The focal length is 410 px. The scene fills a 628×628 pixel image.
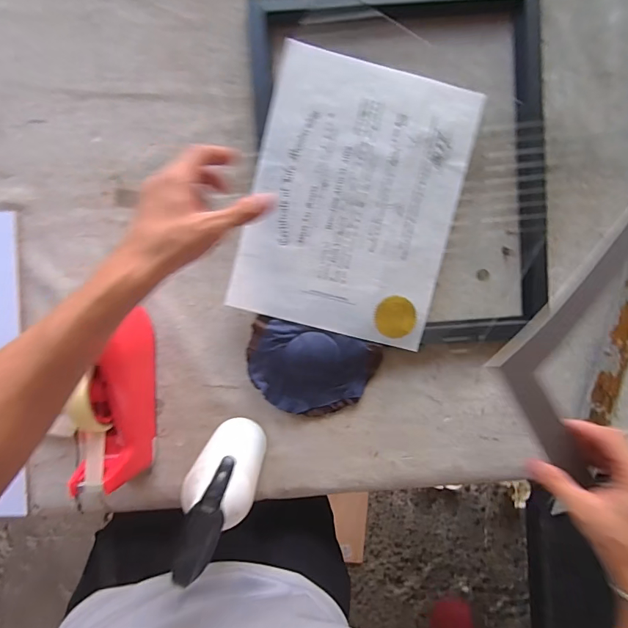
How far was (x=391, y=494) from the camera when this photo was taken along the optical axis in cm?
129.4

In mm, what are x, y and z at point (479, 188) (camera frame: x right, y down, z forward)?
(209, -158, 521)

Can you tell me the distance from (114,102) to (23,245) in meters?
0.209

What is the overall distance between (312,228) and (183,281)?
17.4 cm

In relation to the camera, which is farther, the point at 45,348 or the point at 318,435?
the point at 318,435

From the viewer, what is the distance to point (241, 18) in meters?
0.491

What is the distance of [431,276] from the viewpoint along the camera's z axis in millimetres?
504

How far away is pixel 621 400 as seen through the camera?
0.537 m

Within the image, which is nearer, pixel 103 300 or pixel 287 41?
pixel 103 300

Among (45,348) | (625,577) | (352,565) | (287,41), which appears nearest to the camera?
(45,348)

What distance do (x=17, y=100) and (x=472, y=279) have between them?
0.600m

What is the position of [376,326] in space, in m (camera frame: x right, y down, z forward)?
(0.076, 0.015, 0.500)

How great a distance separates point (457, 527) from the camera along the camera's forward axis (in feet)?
4.322

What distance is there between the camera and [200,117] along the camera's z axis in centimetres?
51.4

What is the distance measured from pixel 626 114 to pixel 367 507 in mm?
1176

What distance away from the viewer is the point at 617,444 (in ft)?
1.165

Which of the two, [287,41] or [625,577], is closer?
[625,577]

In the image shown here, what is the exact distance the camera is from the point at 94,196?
51.9 cm

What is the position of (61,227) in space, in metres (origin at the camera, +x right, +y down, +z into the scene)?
(-0.317, -0.108, 0.518)

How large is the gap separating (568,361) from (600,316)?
67mm

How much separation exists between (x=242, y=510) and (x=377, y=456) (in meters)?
0.211

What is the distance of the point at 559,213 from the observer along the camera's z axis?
52.1 cm

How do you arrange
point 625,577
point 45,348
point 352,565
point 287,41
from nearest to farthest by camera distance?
point 45,348 < point 625,577 < point 287,41 < point 352,565
